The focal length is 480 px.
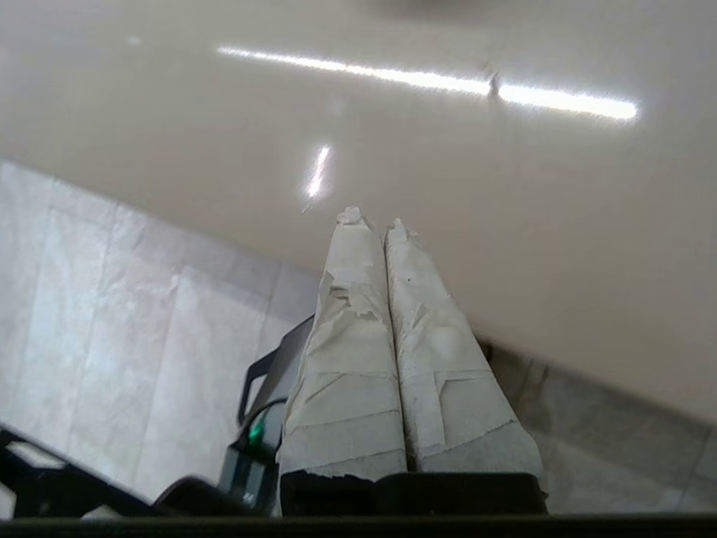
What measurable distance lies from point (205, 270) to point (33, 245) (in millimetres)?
719

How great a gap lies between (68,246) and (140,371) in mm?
477

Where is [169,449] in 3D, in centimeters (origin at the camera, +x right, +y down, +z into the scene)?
(-55.5, 53.0, 139.2)

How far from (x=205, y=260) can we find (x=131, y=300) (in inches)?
12.14

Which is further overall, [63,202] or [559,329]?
[63,202]

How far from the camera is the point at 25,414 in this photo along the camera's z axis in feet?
5.406

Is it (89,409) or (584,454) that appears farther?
(89,409)

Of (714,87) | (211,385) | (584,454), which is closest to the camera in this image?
(714,87)

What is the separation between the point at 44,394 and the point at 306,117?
1.753m

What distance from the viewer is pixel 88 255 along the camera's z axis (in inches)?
58.30

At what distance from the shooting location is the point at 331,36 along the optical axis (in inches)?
11.68

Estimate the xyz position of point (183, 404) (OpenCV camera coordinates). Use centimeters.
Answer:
(-50.5, 39.0, 136.7)

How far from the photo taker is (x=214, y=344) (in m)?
1.320

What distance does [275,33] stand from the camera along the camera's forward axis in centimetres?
31.1

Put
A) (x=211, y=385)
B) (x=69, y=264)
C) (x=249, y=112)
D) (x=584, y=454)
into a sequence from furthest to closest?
1. (x=69, y=264)
2. (x=211, y=385)
3. (x=584, y=454)
4. (x=249, y=112)

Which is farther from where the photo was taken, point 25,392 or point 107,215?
point 25,392

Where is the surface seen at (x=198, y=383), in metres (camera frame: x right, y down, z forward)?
(-0.453, 0.323, 1.345)

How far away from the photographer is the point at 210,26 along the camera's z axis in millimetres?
330

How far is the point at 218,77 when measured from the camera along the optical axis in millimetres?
326

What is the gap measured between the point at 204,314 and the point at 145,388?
32.9 centimetres

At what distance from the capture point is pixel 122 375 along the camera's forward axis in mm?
1459

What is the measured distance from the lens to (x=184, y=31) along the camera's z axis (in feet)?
1.109

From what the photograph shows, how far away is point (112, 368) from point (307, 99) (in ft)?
4.739
